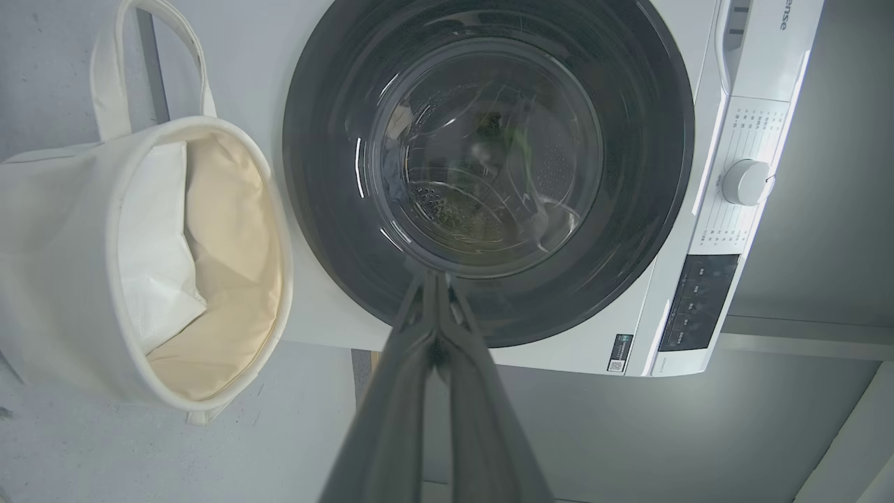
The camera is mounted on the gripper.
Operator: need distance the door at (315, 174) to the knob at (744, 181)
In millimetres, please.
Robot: 547mm
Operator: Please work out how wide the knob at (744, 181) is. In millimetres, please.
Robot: 56mm
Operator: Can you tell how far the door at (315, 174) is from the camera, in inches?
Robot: 16.6in
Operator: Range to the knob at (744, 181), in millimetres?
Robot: 420mm
